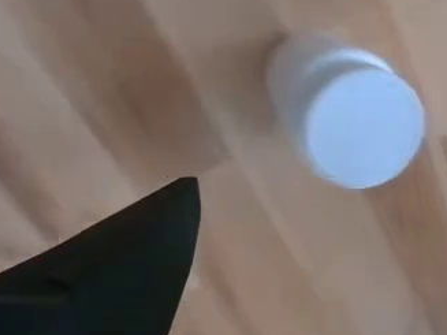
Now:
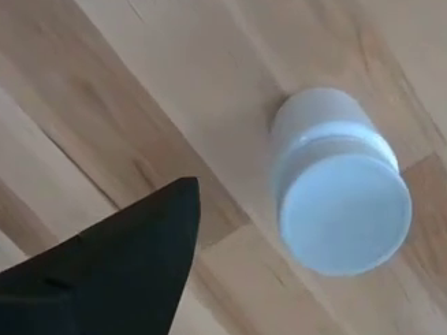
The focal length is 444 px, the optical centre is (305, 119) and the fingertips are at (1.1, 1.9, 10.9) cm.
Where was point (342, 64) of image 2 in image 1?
[343, 10]
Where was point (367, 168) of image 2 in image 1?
[389, 84]
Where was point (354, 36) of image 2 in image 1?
out of view
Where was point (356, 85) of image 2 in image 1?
[353, 32]
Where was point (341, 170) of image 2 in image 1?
[363, 85]
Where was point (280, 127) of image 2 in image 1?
[280, 62]
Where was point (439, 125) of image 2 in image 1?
[421, 80]
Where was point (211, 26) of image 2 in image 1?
out of view
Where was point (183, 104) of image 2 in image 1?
[183, 29]
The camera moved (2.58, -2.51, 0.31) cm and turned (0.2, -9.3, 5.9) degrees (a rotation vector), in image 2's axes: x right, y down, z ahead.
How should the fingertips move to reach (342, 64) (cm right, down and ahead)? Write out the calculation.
Match in image 1: (343, 10)
Lens distortion: small
Corrected for the turn = (343, 10) rotated by (-0.2, 9.3, -5.9) degrees = (405, 2)
Disparity in x = 405 - 342 = 63 px
Pixels from centre = 405 - 305 = 100 px
Depth = (focal length * move right - pixels from centre * move ahead) / disparity = (444 * 2.58 - 100 * 0.31) / 63 = (1145.52 - 31) / 63 = 1114.52 / 63 = 17.7 cm
Right of the camera = (x - centre x) * depth / focal length = (342 - 305) * 17.7 / 444 = 1.5 cm
Down from the camera = (y - centre y) * depth / focal length = (64 - 119) * 17.7 / 444 = -2.2 cm
From the fingertips = (right, down, depth) - fingertips = (1.5, -2.2, 17.7) - (1.1, 1.9, 10.9) = (0.4, -4.1, 6.8) cm
Between the fingers? no
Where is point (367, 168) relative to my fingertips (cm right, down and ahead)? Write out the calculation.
Match in image 1: (389, 84)
Lens distortion: small
Corrected for the turn = (389, 84) rotated by (-0.2, 9.3, -5.9) degrees = (462, 71)
Disparity in y = 71 - 168 = -97 px
Pixels from centre = 71 - 119 = -48 px
Depth = (focal length * move down - pixels from centre * move ahead) / disparity = (444 * (-2.51) - (-48) * 0.31) / (-97) = (-1114.44 - (-14.88)) / (-97) = -1099.56 / (-97) = 11.3 cm
Right of the camera = (x - centre x) * depth / focal length = (367 - 305) * 11.3 / 444 = 1.6 cm
Down from the camera = (y - centre y) * depth / focal length = (168 - 119) * 11.3 / 444 = 1.2 cm
From the fingertips = (right, down, depth) - fingertips = (1.6, 1.2, 11.3) - (1.1, 1.9, 10.9) = (0.5, -0.7, 0.4) cm
Between the fingers? maybe
